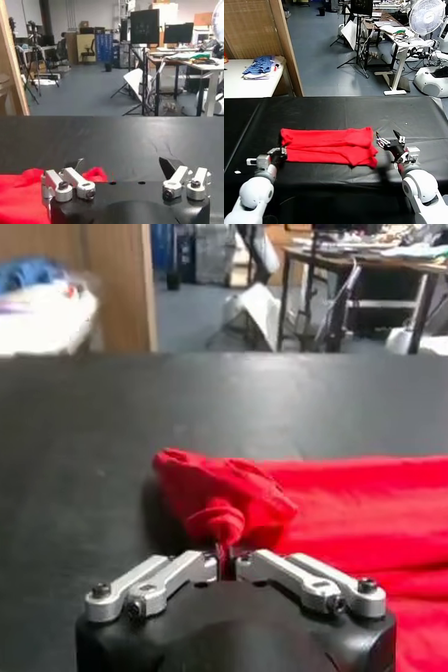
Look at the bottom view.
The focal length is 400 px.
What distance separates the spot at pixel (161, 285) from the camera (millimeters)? 5716 millimeters.
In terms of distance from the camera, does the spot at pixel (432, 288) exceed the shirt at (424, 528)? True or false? True
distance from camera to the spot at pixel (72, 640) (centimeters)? Its depth is about 17.8 centimeters.
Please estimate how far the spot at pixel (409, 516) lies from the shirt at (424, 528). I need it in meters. About 0.014 meters apart.
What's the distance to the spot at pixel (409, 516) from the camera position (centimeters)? 24.7 centimeters or so.
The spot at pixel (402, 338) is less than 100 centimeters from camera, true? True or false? False
